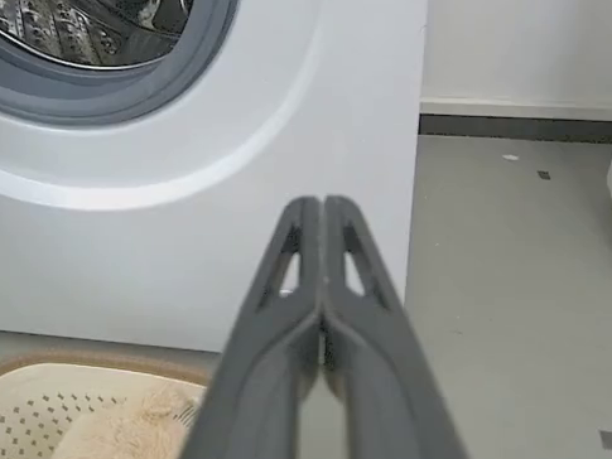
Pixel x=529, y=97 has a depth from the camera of 99.5 cm.
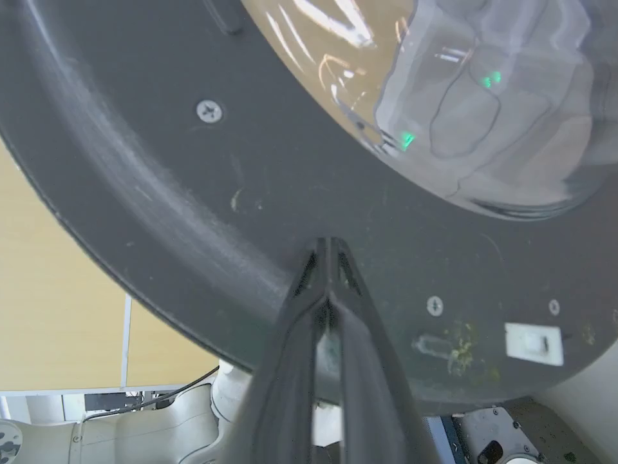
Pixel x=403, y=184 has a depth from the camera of 12.7 cm.
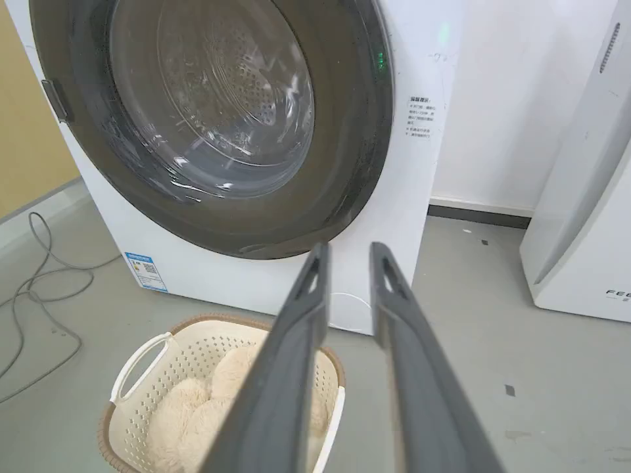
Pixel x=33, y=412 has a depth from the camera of 60.1 cm.
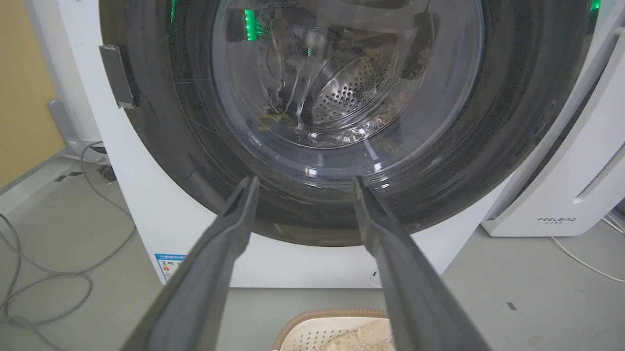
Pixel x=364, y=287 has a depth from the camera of 54.2 cm.
